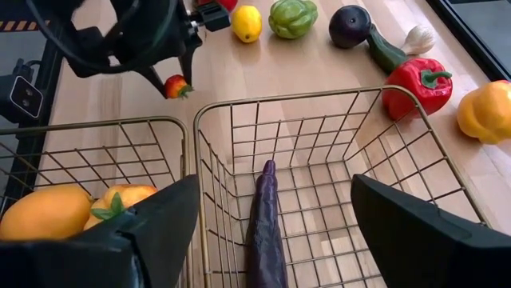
To line up with the tomato, the gripper must shift left.
Along the gripper's pointing direction, the tomato lies ahead of the fingertips by 25.1 cm.
